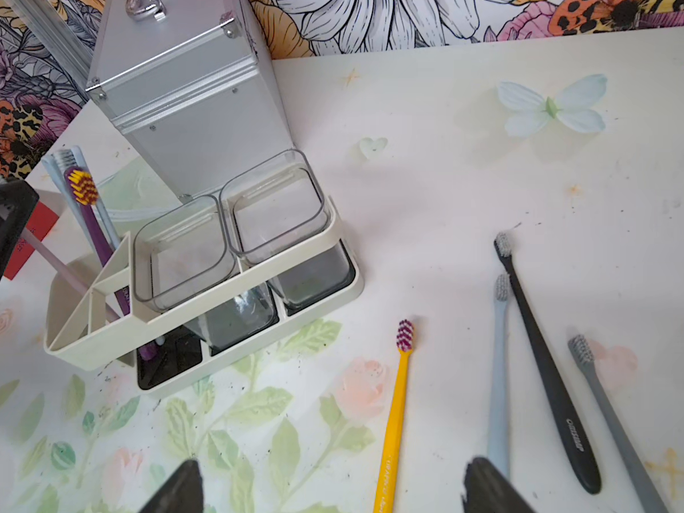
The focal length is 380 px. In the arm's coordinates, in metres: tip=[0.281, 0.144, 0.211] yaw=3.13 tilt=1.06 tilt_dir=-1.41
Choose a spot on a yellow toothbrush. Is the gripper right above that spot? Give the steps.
Yellow toothbrush: pixel (390, 444)
Going straight down, the gripper lands at: (422, 506)
Gap right in the image: about -0.018 m
Gap up in the image: about 0.036 m
Image right, in the arm's axes = (cos(yaw), sin(yaw)) = (cos(3.13), sin(3.13)) = (-1.000, 0.012)
Image up, in the arm's axes = (-sin(yaw), cos(yaw)) = (-0.012, -1.000)
Move = gap right * image right + gap up * image up = -0.018 * (-1.000, 0.012) + 0.036 * (-0.012, -1.000) = (0.018, -0.036) m
New position = tip + move = (0.281, 0.144) + (0.018, -0.036) = (0.299, 0.108) m
Length of the move = sqrt(0.018^2 + (-0.036)^2) = 0.040 m
Lined up (within 0.02 m)? 0.040 >= 0.02, so no
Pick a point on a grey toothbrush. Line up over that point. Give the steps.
Grey toothbrush: pixel (624, 439)
Going straight down, the gripper lands at: (422, 506)
Gap right in the image: about 0.133 m
Gap up in the image: about 0.034 m
Image right, in the arm's axes = (cos(yaw), sin(yaw)) = (cos(3.13), sin(3.13)) = (-1.000, 0.012)
Image up, in the arm's axes = (-sin(yaw), cos(yaw)) = (-0.012, -1.000)
Move = gap right * image right + gap up * image up = 0.133 * (-1.000, 0.012) + 0.034 * (-0.012, -1.000) = (-0.133, -0.032) m
New position = tip + move = (0.281, 0.144) + (-0.133, -0.032) = (0.148, 0.112) m
Length of the move = sqrt((-0.133)^2 + (-0.032)^2) = 0.137 m
Lined up already (within 0.02 m)? 0.137 >= 0.02, so no
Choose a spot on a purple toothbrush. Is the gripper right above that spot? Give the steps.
Purple toothbrush: pixel (101, 240)
Going straight down, the gripper lands at: (422, 506)
Gap right in the image: about -0.214 m
Gap up in the image: about 0.160 m
Image right, in the arm's axes = (cos(yaw), sin(yaw)) = (cos(3.13), sin(3.13)) = (-1.000, 0.012)
Image up, in the arm's axes = (-sin(yaw), cos(yaw)) = (-0.012, -1.000)
Move = gap right * image right + gap up * image up = -0.214 * (-1.000, 0.012) + 0.160 * (-0.012, -1.000) = (0.212, -0.163) m
New position = tip + move = (0.281, 0.144) + (0.212, -0.163) = (0.493, -0.019) m
Length of the move = sqrt(0.212^2 + (-0.163)^2) = 0.267 m
Lined up (within 0.02 m)? 0.267 >= 0.02, so no
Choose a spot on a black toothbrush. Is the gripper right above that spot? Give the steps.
Black toothbrush: pixel (544, 366)
Going straight down, the gripper lands at: (422, 506)
Gap right in the image: about 0.097 m
Gap up in the image: about 0.080 m
Image right, in the arm's axes = (cos(yaw), sin(yaw)) = (cos(3.13), sin(3.13)) = (-1.000, 0.012)
Image up, in the arm's axes = (-sin(yaw), cos(yaw)) = (-0.012, -1.000)
Move = gap right * image right + gap up * image up = 0.097 * (-1.000, 0.012) + 0.080 * (-0.012, -1.000) = (-0.098, -0.079) m
New position = tip + move = (0.281, 0.144) + (-0.098, -0.079) = (0.183, 0.065) m
Length of the move = sqrt((-0.098)^2 + (-0.079)^2) = 0.126 m
Lined up (within 0.02 m)? 0.126 >= 0.02, so no
